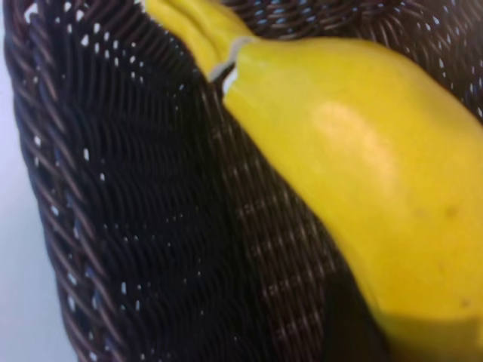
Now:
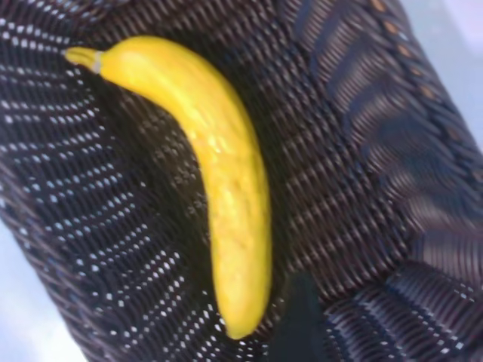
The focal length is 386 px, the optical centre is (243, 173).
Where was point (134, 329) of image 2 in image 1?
out of view
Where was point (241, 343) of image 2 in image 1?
out of view
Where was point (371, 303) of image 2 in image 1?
out of view
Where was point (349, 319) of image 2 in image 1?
out of view
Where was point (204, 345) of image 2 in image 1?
out of view
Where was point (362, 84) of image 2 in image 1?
out of view
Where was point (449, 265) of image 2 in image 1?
out of view
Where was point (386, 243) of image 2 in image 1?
out of view
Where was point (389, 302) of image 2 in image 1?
out of view
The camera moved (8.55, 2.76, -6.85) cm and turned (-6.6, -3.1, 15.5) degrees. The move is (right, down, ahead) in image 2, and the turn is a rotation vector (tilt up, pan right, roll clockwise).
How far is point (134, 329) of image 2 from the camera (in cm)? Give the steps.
Same point in image 1: out of view, so can't triangulate
Depth ≈ 21.5 cm
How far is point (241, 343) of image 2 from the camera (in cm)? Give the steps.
Same point in image 1: out of view, so can't triangulate
Depth ≈ 26.9 cm
